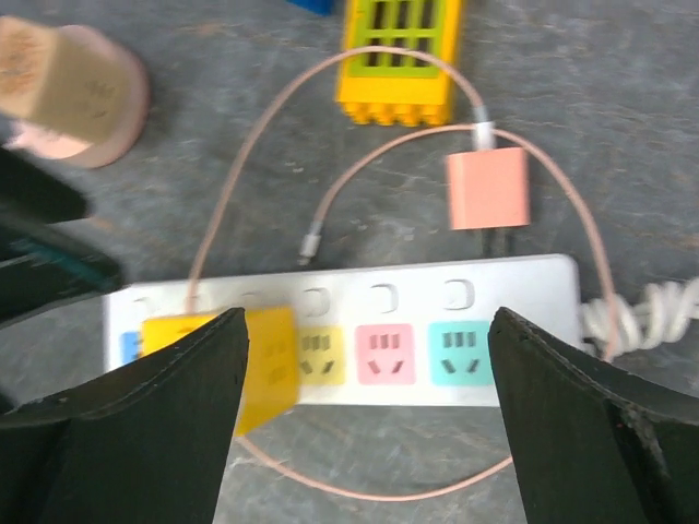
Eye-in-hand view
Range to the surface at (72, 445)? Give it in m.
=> 0.064 m
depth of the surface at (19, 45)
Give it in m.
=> 0.289 m
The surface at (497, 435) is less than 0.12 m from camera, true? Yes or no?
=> No
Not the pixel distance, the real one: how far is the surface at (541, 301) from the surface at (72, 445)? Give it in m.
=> 0.220 m
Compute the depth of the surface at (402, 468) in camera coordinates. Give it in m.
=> 0.288 m
